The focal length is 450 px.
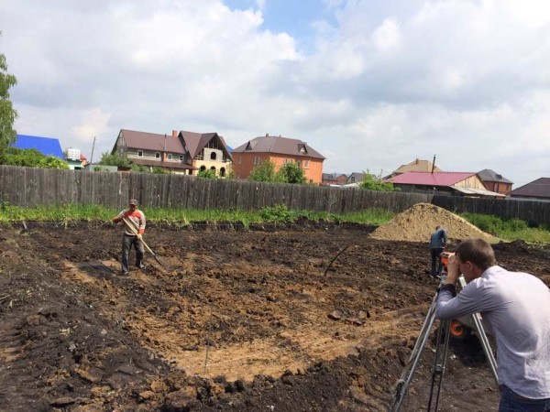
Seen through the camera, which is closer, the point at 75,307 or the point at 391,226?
the point at 75,307

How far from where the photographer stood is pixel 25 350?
520 centimetres

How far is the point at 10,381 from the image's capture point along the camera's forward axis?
4.52 meters

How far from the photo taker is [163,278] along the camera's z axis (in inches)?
369

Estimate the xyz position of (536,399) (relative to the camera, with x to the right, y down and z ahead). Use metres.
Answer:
(1.41, 1.05, 2.44)

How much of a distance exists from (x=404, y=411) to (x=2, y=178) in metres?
16.7

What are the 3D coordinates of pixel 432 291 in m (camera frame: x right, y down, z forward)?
(3.43, 1.87, 9.85)

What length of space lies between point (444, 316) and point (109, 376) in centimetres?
347

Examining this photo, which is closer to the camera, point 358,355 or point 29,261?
point 358,355

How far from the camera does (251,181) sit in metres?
22.7

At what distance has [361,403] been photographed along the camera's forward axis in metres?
4.54

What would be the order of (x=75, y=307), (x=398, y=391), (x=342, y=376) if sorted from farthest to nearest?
(x=75, y=307) → (x=342, y=376) → (x=398, y=391)

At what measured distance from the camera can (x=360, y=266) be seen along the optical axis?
12211 millimetres

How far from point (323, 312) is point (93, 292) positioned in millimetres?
4060

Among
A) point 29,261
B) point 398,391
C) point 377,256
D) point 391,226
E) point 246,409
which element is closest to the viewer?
point 398,391

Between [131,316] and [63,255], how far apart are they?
512cm

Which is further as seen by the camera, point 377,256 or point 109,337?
point 377,256

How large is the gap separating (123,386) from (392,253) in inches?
476

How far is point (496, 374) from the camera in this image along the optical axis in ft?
9.47

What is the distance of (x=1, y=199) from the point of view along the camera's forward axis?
54.1ft

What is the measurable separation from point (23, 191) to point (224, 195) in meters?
8.55

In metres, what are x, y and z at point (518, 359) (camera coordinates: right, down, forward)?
(1.33, 0.84, 2.48)

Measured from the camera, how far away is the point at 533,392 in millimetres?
2436
